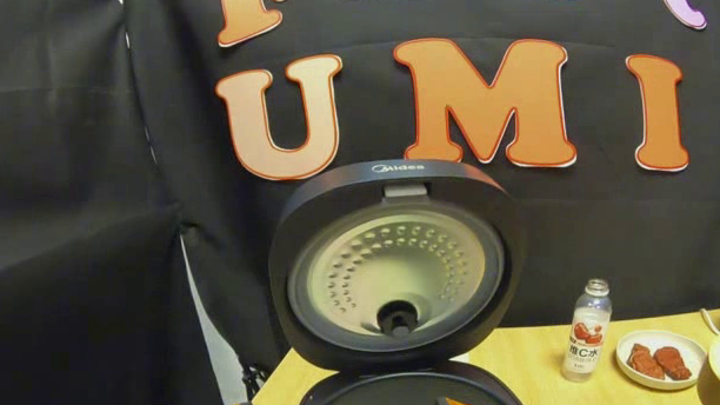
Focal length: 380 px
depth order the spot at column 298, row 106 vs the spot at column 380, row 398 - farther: spot at column 298, row 106
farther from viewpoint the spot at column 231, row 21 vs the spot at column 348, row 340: spot at column 231, row 21
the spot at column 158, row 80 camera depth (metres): 0.885
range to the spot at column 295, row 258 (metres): 0.309
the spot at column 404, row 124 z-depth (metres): 0.761
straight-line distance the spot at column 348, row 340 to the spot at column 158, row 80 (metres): 0.934
